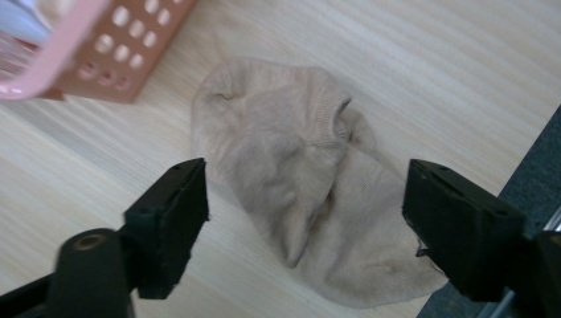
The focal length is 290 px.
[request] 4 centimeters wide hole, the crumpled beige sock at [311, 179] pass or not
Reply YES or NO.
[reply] NO.
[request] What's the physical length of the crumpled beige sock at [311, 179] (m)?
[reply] 0.19 meters.
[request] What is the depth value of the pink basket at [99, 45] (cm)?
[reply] 13 centimeters.
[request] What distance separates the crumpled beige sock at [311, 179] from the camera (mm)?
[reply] 178 millimeters.
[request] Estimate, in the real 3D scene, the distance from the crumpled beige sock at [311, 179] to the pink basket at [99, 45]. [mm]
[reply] 129 millimeters.
